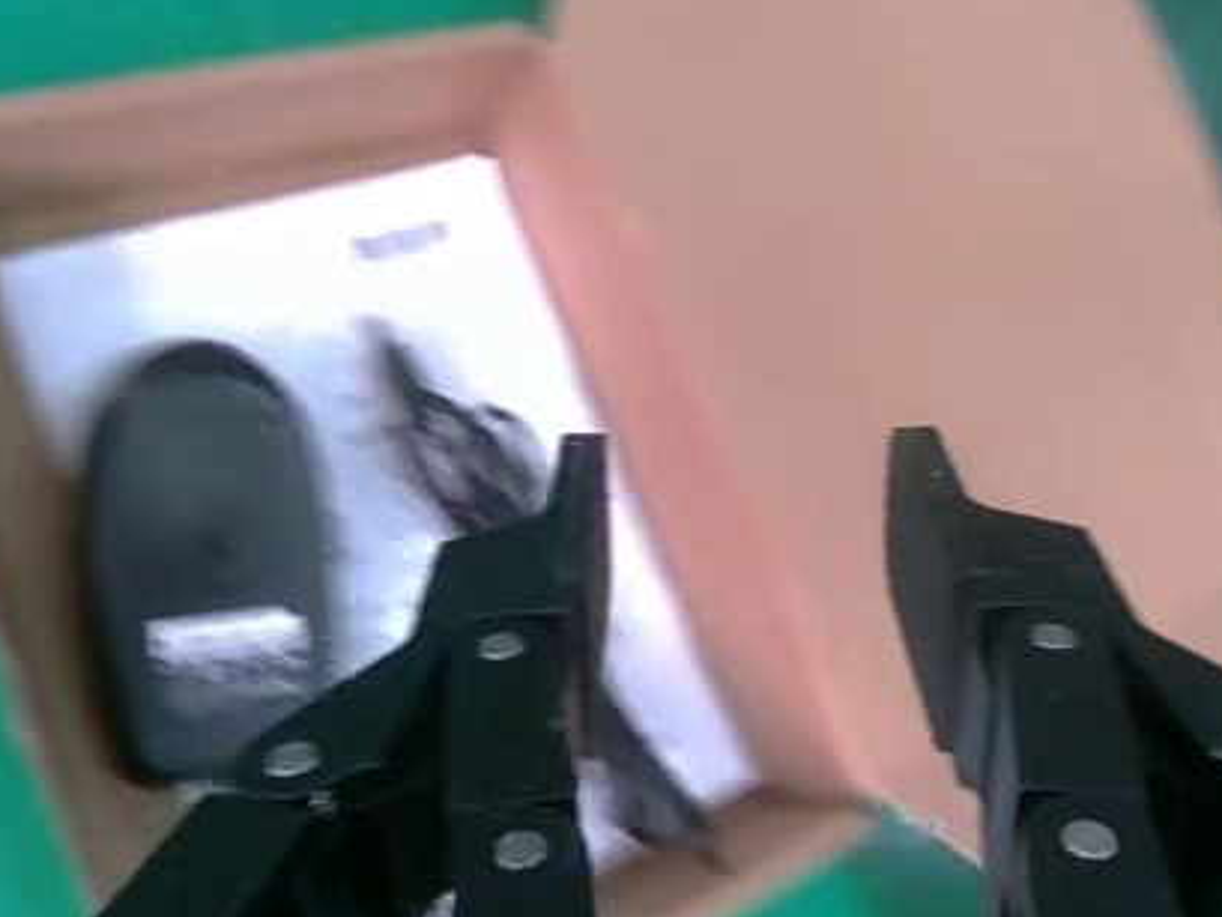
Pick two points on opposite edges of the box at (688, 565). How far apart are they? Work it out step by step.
True size ≈ 25.1 cm
Edge pixels: (502, 24), (796, 877)
Size in the image = √((796 − 502)² + (877 − 24)²) = 902 px
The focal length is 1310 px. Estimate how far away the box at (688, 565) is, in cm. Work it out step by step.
Distance = focal length × true size / size in the image = 1310 × 25.1 / 902 = 36.5 cm
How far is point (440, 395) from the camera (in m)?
0.387
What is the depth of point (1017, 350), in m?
0.406
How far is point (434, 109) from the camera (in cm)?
38.8
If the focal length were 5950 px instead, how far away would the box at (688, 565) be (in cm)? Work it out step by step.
Distance = focal length × true size / size in the image = 5950 × 25.1 / 902 = 165.6 cm
